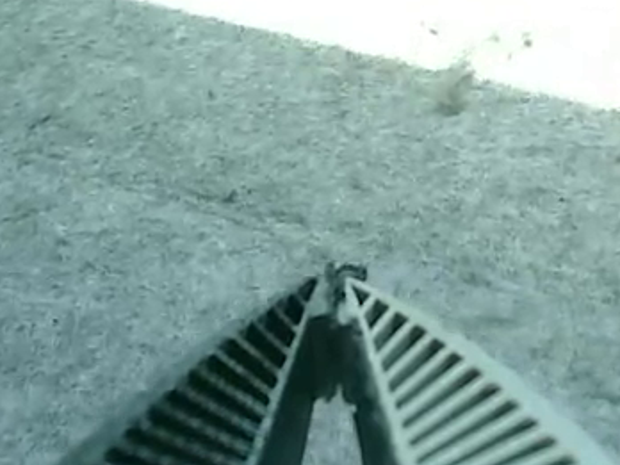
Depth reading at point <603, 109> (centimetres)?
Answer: Estimated at 30.6 cm.
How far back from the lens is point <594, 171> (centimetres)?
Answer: The camera is 28.9 cm from point <594, 171>.
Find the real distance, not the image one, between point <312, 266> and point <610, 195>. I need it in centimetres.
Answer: ~11.0 cm
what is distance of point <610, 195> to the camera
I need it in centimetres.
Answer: I'd estimate 28.3 cm.
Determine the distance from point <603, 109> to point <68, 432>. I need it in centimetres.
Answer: Looks like 22.2 cm.
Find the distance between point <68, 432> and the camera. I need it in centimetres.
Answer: It's roughly 25.3 cm from the lens.
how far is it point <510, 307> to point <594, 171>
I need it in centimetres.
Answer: Approximately 6.7 cm.
